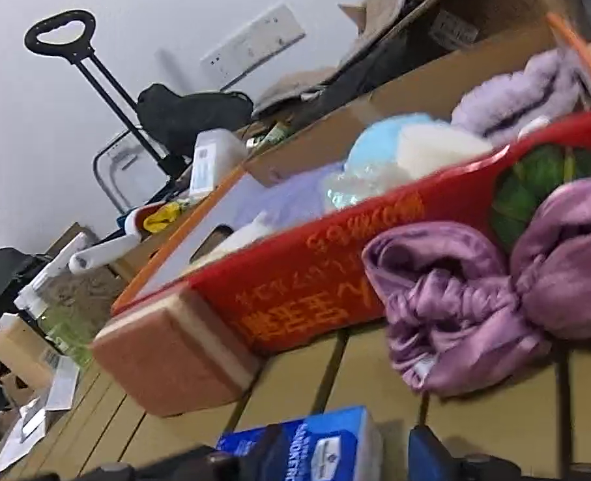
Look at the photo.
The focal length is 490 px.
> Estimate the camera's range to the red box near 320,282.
0.231 m
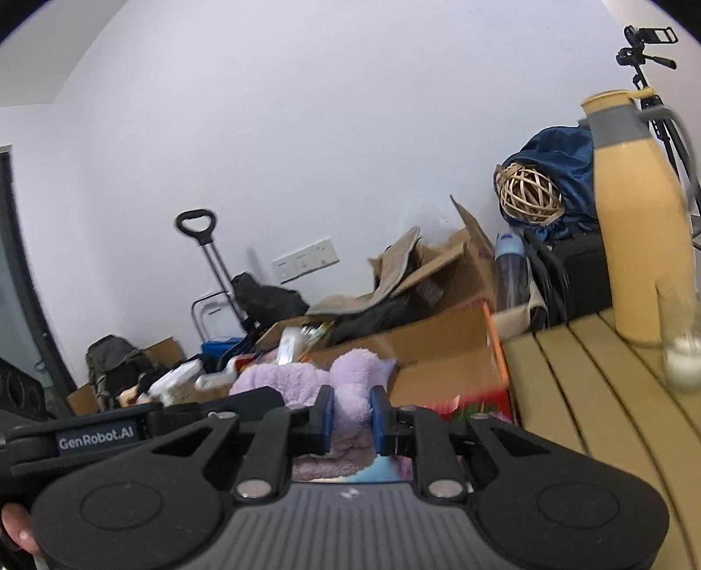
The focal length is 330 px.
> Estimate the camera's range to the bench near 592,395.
0.277 m
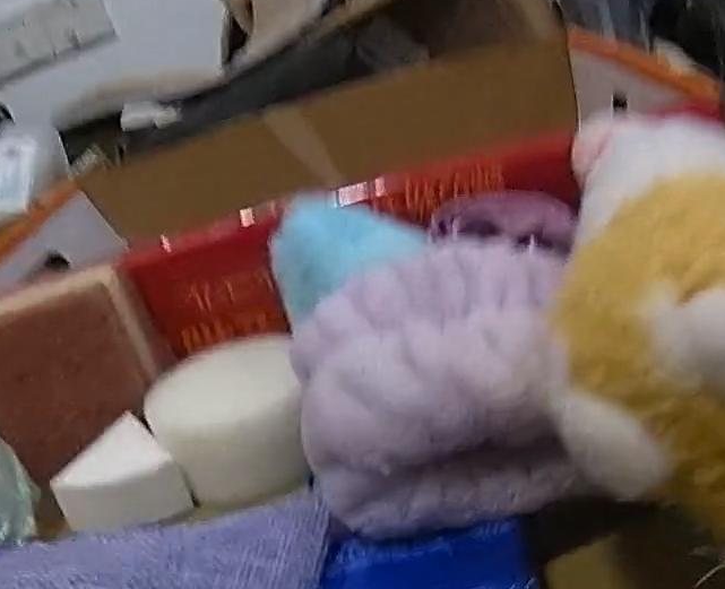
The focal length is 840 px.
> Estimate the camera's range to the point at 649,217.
0.147 m
